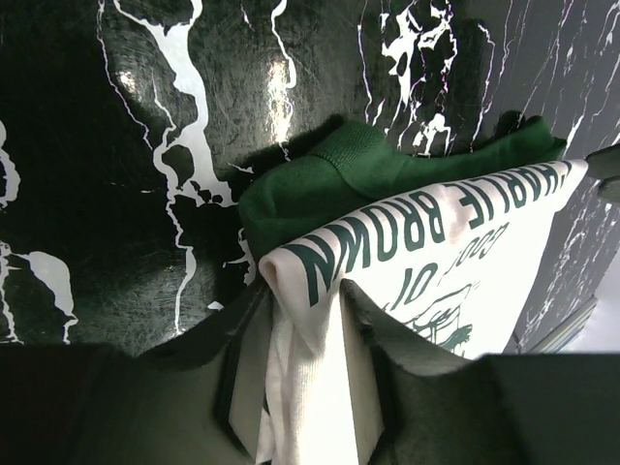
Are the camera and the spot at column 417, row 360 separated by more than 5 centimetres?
yep
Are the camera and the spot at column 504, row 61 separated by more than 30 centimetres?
nope
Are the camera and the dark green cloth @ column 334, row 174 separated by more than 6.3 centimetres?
yep
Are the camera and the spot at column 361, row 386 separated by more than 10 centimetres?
nope
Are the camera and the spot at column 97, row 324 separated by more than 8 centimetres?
yep
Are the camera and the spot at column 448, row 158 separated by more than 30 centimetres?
nope
